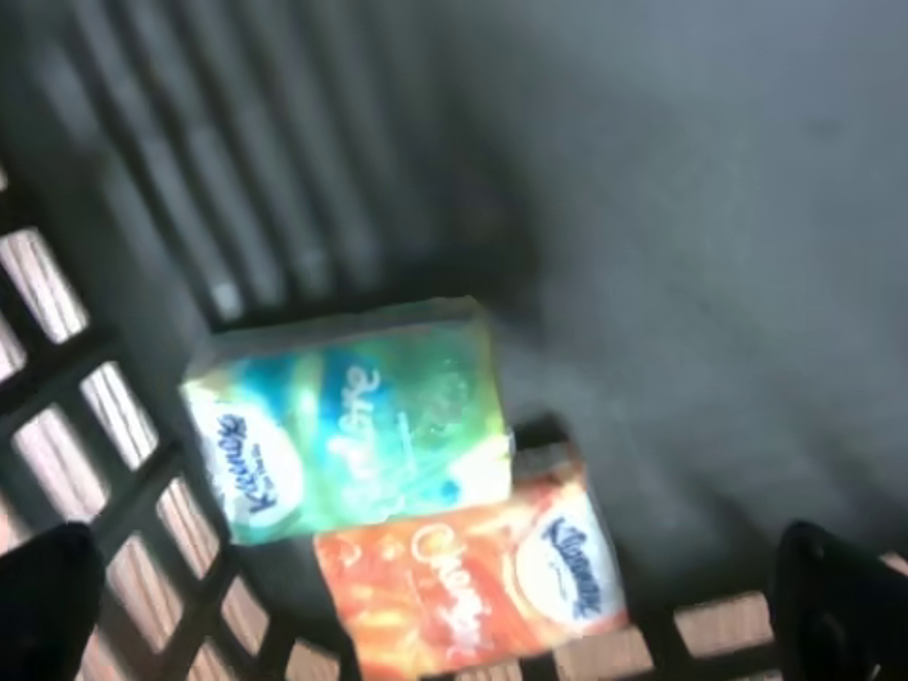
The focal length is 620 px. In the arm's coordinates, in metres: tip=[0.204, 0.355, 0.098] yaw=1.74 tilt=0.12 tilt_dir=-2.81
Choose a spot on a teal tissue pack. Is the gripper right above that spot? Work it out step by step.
Teal tissue pack: pixel (347, 439)
Spot straight below the gripper: (404, 414)
Offset right in the image ≈ -0.014 m
Offset up in the image ≈ -0.007 m
Image right, in the arm's axes = (cos(yaw), sin(yaw)) = (cos(1.74), sin(1.74)) = (-0.168, 0.986)
Image up, in the arm's axes = (-sin(yaw), cos(yaw)) = (-0.986, -0.168)
Move = offset right × image right + offset up × image up = -0.014 × (-0.168, 0.986) + (-0.007) × (-0.986, -0.168) = (0.009, -0.013) m
New position = tip + move = (0.204, 0.355) + (0.009, -0.013) = (0.213, 0.342) m
Length of the move = √(0.009² + (-0.013)²) = 0.016 m
Lined up (within 0.02 m)? 0.016 < 0.02, so yes
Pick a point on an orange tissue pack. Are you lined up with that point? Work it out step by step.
Orange tissue pack: pixel (468, 577)
Spot straight below the gripper: (404, 414)
Offset right in the image ≈ 0.017 m
Offset up in the image ≈ -0.045 m
Image right, in the arm's axes = (cos(yaw), sin(yaw)) = (cos(1.74), sin(1.74)) = (-0.168, 0.986)
Image up, in the arm's axes = (-sin(yaw), cos(yaw)) = (-0.986, -0.168)
Move = offset right × image right + offset up × image up = 0.017 × (-0.168, 0.986) + (-0.045) × (-0.986, -0.168) = (0.042, 0.024) m
New position = tip + move = (0.204, 0.355) + (0.042, 0.024) = (0.246, 0.379) m
Length of the move = √(0.042² + 0.024²) = 0.048 m
Lined up (within 0.02 m)? 0.048 ≥ 0.02, so no
